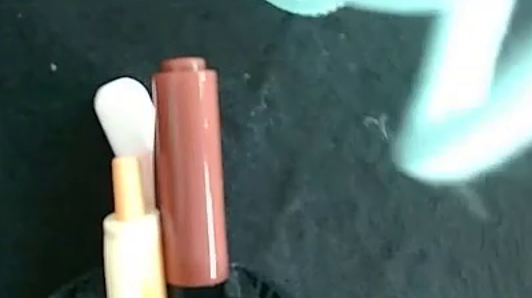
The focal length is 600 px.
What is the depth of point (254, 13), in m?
0.169
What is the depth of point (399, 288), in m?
0.182
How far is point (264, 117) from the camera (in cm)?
16.7
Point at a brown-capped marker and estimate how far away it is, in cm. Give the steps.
Position in the image: (190, 180)
Opposite edges: (166, 287), (222, 283)
Size in pixels = √((222 - 166)² + (287 - 283)²) = 56 px
Real size ≈ 1.0 cm
Depth = focal length · real size / size in pixels = 600 · 1.0 / 56 = 10.7 cm
